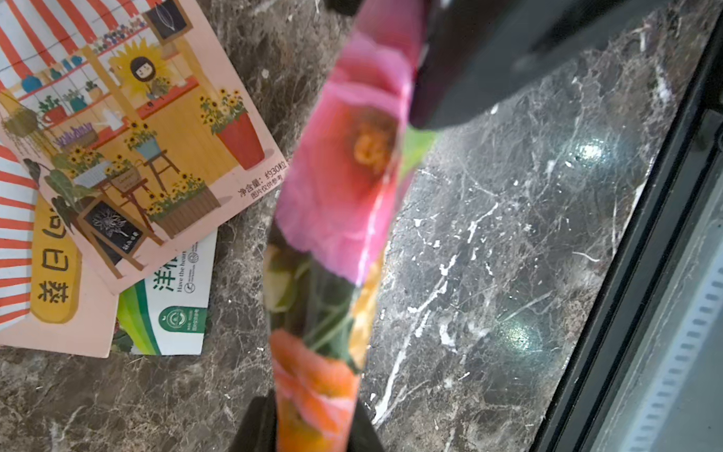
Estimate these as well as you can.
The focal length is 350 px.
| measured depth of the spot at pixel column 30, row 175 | 0.145 m |
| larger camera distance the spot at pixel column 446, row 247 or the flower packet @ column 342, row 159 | the spot at pixel column 446, row 247 |
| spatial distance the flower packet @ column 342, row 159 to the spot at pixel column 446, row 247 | 0.206 m |
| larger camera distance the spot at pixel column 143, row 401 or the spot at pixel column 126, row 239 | the spot at pixel column 143, row 401 |
